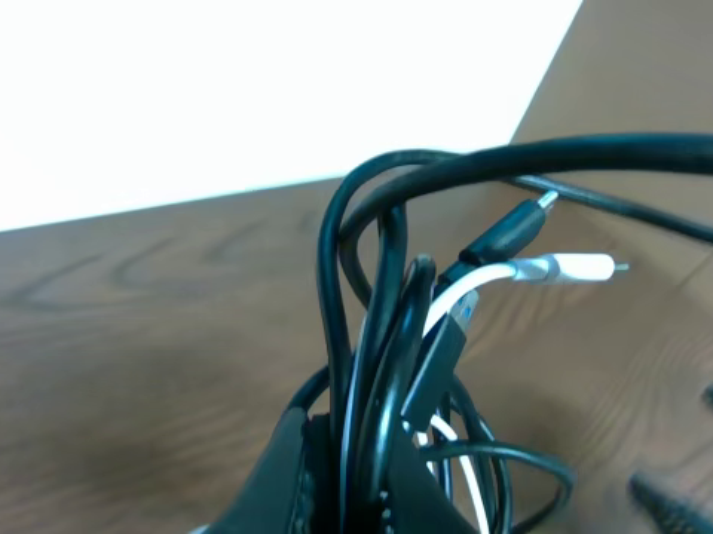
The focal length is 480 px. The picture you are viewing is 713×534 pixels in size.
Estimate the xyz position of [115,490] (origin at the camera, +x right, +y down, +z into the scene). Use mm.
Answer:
(-181, 168, 354)

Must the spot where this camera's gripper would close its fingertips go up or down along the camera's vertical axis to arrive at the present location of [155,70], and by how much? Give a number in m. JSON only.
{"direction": "up", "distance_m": 0.232}

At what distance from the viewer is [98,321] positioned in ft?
1.48

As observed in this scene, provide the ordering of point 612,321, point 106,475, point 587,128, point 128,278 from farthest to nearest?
1. point 587,128
2. point 612,321
3. point 128,278
4. point 106,475

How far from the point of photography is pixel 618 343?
2.168 feet

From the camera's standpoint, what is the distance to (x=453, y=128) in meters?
0.85

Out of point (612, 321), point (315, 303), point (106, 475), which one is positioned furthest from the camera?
point (612, 321)

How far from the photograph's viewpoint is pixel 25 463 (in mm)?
348

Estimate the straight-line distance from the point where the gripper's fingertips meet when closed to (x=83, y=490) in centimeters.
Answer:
34.7

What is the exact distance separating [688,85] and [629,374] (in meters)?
0.46

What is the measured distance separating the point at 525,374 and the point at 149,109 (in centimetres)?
51.2

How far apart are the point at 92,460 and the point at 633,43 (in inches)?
36.52

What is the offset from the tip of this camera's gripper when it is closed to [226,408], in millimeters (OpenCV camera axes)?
(-113, 93, 331)

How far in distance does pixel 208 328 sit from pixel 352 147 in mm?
377

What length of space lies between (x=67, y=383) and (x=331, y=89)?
18.04 inches

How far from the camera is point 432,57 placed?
704 mm

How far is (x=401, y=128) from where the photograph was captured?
0.77 m

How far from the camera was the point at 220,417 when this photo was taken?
0.42m

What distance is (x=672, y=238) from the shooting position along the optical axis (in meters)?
0.82

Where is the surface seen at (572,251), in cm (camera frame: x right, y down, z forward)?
(35.5, -2.6, 80.1)

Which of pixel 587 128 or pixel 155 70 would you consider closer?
pixel 155 70

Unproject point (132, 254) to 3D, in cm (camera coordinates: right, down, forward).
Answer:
(-24.6, -1.4, 52.2)

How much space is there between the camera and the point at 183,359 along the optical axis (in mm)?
449

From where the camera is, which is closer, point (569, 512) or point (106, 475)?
point (106, 475)

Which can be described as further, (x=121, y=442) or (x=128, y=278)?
(x=128, y=278)

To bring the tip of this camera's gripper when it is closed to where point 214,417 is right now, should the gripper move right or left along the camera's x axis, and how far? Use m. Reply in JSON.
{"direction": "left", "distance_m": 0.121}

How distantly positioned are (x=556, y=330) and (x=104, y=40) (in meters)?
0.61
